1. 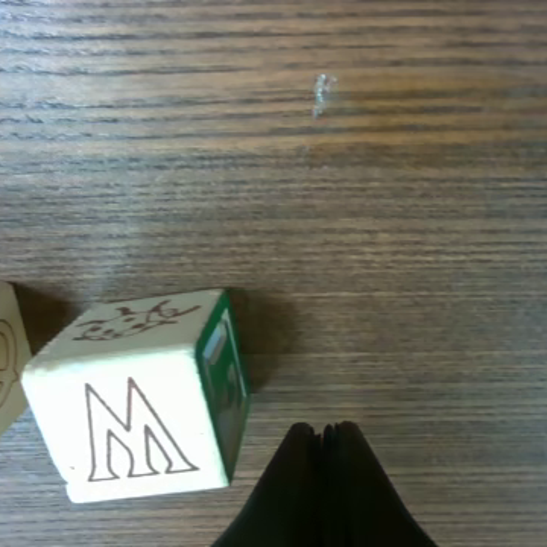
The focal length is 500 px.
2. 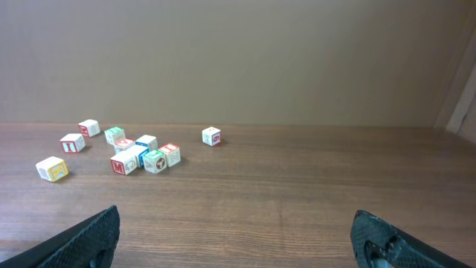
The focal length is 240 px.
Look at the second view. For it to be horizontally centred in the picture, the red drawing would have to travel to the right.
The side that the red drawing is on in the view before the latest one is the left.
